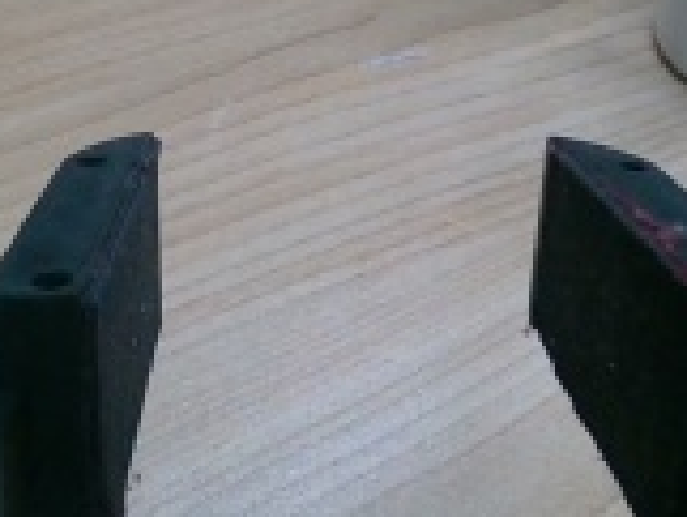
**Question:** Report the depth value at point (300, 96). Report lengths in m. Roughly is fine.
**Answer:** That's 0.23 meters.

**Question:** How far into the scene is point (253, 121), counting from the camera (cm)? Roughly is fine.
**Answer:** The camera is 22 centimeters from point (253, 121).

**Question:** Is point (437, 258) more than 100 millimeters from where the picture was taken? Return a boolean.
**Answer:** True

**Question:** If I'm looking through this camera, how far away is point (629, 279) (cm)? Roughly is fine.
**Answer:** Somewhere near 8 centimeters.

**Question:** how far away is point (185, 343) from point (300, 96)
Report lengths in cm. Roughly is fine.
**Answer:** The distance is about 8 centimeters.

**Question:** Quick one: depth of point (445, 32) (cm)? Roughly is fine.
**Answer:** Somewhere near 26 centimeters.

